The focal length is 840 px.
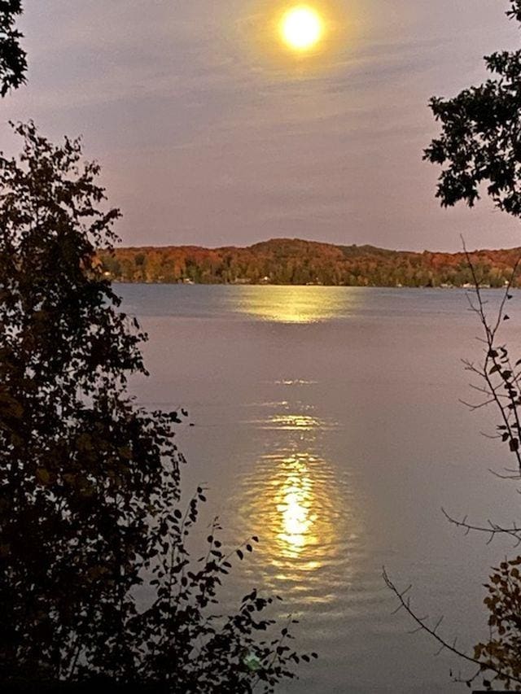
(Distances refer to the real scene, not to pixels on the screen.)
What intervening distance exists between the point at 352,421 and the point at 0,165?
1983 cm

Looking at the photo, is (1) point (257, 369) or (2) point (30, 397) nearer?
(2) point (30, 397)

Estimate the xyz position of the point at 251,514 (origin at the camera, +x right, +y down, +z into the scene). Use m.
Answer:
(-0.15, 3.00, 15.00)

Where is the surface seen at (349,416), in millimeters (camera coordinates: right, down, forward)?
(2856, 2243, 26828)

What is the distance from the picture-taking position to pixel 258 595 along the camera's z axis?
1146 cm

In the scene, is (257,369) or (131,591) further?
(257,369)

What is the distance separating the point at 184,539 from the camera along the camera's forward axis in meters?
12.8

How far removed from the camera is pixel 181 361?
4166 centimetres

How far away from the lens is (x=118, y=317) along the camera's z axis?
7309 mm

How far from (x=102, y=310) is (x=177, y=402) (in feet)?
70.3

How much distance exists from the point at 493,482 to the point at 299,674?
958 centimetres

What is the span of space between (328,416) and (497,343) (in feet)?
92.6

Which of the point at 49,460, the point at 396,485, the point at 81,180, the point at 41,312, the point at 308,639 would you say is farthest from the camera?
the point at 396,485

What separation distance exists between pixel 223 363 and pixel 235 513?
26898 millimetres

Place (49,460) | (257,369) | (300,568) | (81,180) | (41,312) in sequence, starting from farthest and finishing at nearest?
1. (257,369)
2. (300,568)
3. (81,180)
4. (41,312)
5. (49,460)

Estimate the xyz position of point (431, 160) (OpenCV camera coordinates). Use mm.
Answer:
(1417, -1541, 6922)

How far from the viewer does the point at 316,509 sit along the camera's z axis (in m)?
15.8

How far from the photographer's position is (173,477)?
7363 millimetres

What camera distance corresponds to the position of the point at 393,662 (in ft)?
33.2

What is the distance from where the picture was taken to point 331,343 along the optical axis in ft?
186

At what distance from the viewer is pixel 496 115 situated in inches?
253

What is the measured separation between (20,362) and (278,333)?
60.0 m

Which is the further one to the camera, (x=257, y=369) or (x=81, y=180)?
(x=257, y=369)
